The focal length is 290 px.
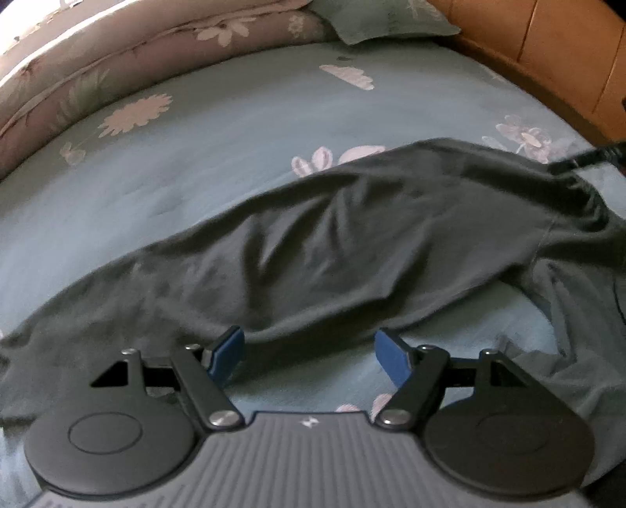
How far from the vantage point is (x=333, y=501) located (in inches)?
1.47

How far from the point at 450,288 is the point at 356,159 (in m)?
0.172

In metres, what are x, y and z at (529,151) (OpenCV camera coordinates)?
(0.367, -0.188, 0.358)

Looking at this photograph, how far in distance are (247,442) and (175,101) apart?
1.727ft

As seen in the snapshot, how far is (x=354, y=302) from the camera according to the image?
0.213 m

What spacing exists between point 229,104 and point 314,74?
0.579 feet

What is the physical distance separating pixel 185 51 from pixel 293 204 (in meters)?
0.503

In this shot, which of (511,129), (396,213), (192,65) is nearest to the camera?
(396,213)

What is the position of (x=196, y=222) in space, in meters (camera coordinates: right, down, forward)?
(-0.107, -0.039, 0.263)

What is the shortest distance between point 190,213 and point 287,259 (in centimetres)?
11.3

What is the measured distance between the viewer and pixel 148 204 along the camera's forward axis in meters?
0.276

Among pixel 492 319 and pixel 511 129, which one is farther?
pixel 511 129

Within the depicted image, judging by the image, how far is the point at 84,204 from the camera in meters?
0.278

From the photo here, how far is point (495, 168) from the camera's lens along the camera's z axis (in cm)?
29.0

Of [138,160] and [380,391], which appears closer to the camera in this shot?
[380,391]

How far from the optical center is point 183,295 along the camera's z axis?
215 millimetres

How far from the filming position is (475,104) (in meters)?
0.427

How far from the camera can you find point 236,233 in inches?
9.81

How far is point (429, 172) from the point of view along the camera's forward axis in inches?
11.83

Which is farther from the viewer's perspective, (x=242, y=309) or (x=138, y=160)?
(x=138, y=160)

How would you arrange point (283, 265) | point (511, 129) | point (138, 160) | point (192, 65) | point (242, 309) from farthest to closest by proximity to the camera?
point (192, 65), point (511, 129), point (138, 160), point (283, 265), point (242, 309)

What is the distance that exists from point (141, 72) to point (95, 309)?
0.516 m

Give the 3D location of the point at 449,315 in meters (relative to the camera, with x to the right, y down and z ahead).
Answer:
(0.113, 0.042, 0.215)
